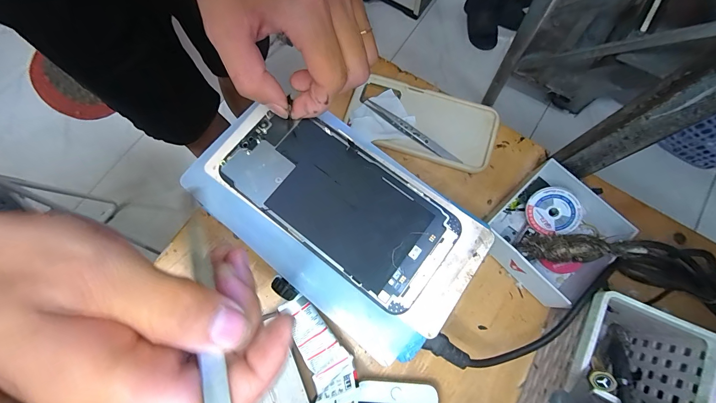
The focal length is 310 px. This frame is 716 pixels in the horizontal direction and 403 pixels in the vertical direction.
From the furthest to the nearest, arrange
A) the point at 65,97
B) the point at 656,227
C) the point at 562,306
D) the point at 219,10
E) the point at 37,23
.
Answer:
1. the point at 65,97
2. the point at 37,23
3. the point at 656,227
4. the point at 562,306
5. the point at 219,10

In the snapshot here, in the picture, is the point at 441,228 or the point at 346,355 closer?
the point at 441,228

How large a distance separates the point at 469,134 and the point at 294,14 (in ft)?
0.84

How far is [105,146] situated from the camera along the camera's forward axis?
1150mm

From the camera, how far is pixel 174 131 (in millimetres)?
628

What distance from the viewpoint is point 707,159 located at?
0.99 meters

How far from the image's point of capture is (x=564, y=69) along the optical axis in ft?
3.21

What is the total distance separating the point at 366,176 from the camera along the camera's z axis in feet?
0.71

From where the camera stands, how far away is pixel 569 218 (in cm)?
30.7

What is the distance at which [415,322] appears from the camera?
190 mm

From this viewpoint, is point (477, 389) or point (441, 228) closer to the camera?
point (441, 228)

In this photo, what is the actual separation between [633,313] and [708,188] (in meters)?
1.19

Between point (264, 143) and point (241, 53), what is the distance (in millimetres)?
58

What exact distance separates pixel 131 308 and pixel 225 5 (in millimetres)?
162

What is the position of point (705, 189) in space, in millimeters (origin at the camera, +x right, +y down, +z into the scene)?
(1166, -41, 1056)

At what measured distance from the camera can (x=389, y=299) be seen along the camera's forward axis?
19.3cm

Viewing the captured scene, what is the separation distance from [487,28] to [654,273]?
117.9cm

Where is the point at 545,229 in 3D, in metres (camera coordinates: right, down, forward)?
(0.188, 0.028, 0.314)

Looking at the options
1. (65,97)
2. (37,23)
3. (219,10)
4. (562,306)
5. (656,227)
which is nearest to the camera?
(219,10)

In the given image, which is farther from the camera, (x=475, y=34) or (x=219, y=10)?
(x=475, y=34)

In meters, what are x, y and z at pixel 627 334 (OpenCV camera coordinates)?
(0.250, 0.123, 0.292)

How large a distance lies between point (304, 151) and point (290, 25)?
0.08 m

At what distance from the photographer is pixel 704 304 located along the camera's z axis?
30.3 cm
